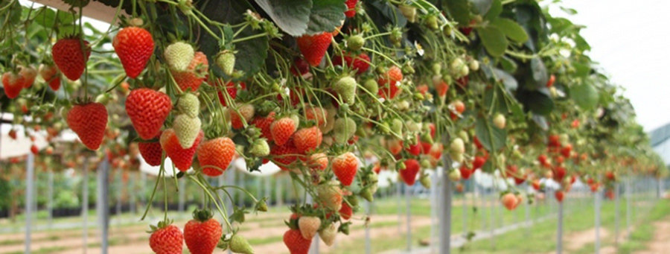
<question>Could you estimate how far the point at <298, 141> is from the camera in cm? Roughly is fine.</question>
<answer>92</answer>
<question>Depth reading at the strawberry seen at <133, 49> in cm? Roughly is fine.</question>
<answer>85</answer>
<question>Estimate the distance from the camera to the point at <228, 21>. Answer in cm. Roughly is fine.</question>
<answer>89</answer>
